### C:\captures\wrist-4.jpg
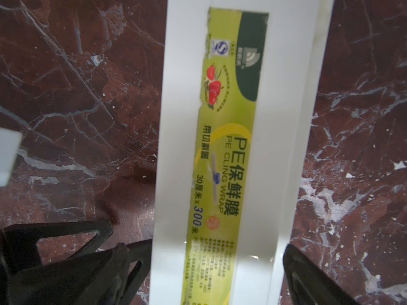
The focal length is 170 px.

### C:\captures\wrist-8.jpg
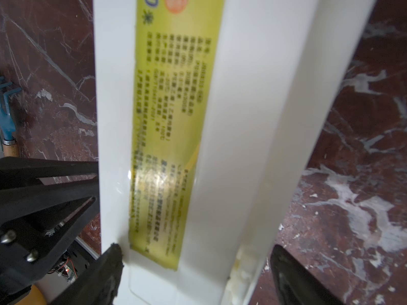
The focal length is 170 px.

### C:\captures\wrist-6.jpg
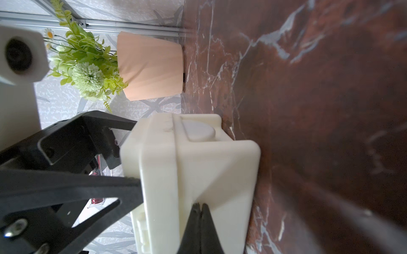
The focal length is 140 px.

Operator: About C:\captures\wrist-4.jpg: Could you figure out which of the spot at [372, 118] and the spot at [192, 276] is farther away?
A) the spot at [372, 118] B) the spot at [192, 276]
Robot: A
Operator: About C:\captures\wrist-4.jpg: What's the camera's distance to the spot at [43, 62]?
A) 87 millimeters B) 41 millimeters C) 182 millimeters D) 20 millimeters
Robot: C
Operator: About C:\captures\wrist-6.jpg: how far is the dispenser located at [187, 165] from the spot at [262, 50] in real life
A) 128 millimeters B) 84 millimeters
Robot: B
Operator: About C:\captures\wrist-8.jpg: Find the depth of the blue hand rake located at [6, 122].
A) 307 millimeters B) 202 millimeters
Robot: A
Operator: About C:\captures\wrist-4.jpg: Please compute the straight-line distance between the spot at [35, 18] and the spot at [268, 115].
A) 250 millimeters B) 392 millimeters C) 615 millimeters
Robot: A
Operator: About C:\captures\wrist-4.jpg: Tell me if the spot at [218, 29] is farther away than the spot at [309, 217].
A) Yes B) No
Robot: B
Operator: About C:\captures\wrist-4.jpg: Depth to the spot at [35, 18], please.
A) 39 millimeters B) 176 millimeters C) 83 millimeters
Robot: B
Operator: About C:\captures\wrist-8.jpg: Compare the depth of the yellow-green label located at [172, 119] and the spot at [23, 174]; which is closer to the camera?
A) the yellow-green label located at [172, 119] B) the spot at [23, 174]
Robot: A
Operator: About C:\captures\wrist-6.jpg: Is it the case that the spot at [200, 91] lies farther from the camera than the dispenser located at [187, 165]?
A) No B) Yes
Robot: B
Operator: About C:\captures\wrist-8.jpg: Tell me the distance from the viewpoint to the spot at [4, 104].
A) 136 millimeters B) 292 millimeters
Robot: B
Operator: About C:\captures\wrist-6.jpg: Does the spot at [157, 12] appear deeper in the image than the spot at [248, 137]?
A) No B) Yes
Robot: B
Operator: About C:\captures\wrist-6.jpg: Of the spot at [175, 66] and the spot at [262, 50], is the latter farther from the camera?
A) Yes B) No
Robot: B
